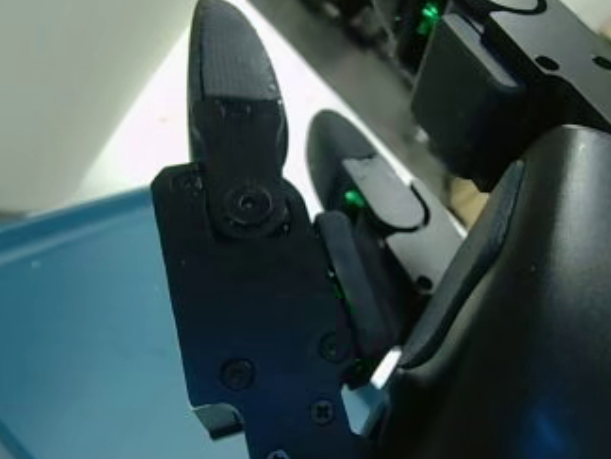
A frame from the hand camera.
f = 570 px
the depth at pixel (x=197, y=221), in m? 0.085
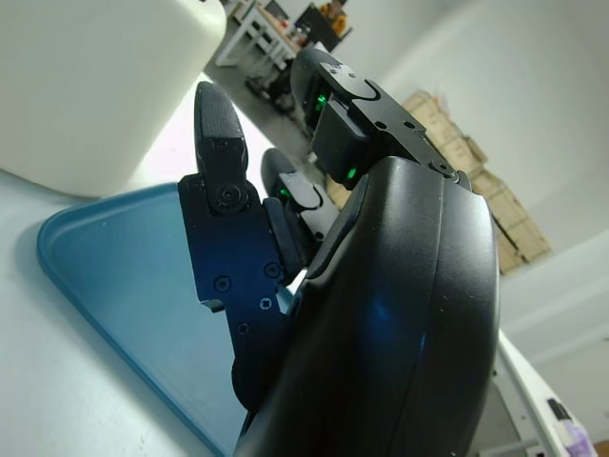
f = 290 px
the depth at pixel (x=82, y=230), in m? 0.201
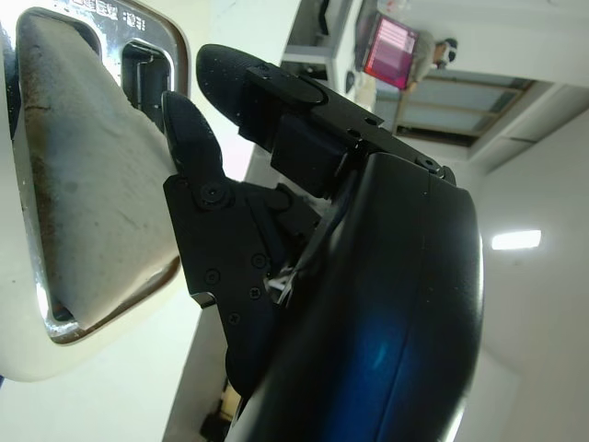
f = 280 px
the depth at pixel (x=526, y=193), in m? 3.602
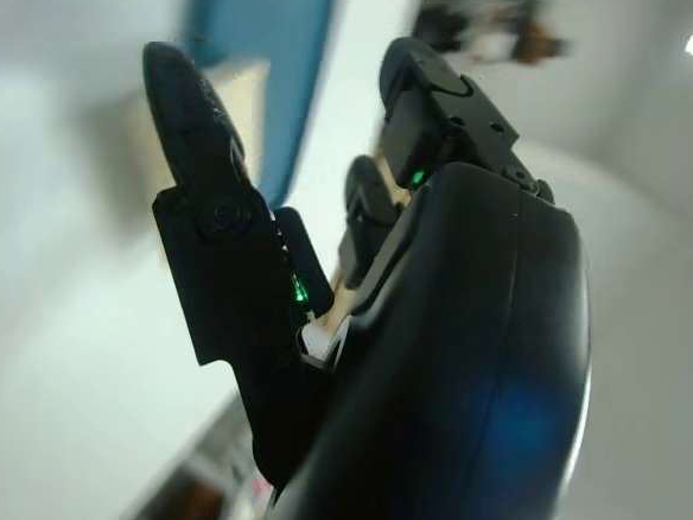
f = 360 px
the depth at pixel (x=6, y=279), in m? 0.166
